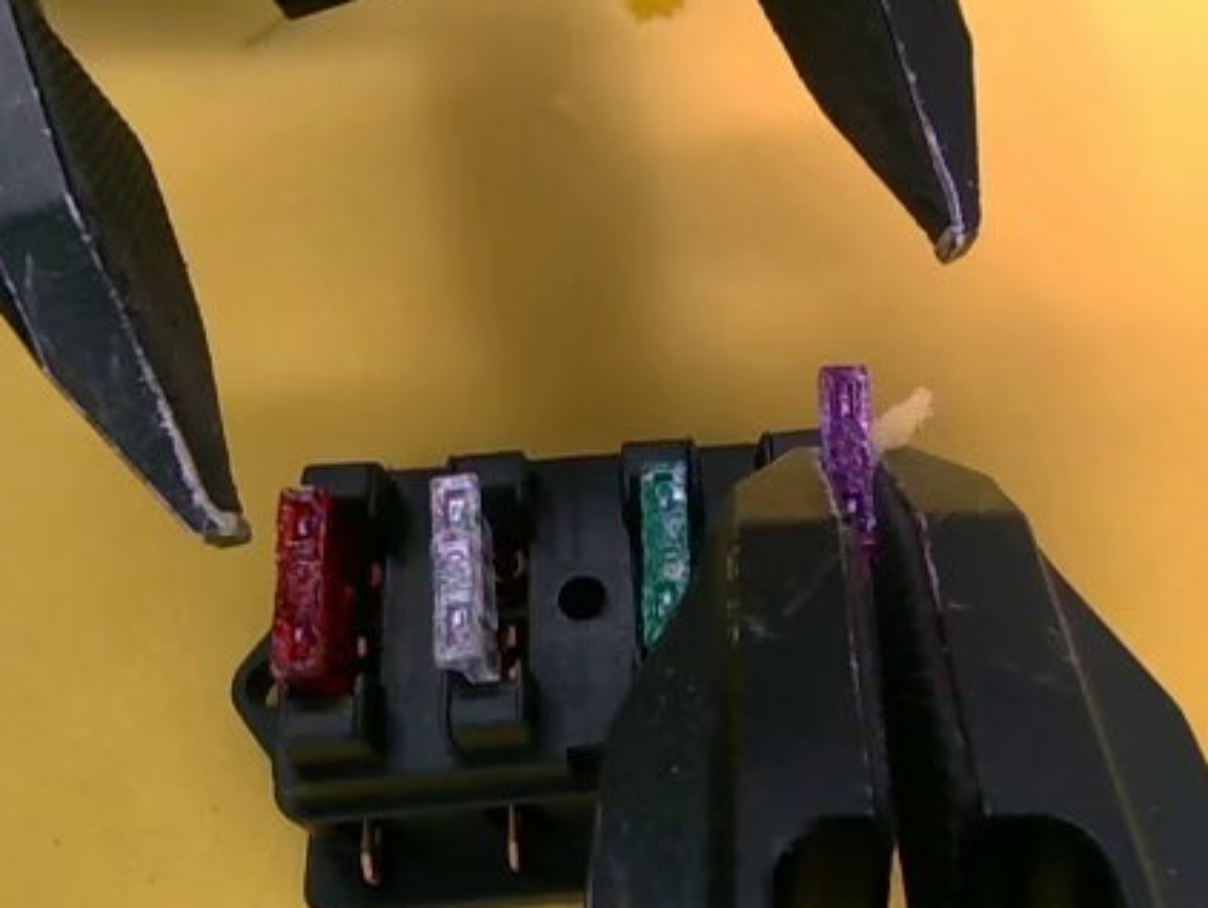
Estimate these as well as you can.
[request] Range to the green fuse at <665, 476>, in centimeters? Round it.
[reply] 13
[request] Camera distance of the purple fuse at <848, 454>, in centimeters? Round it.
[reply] 10
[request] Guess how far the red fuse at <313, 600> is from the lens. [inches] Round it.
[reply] 4
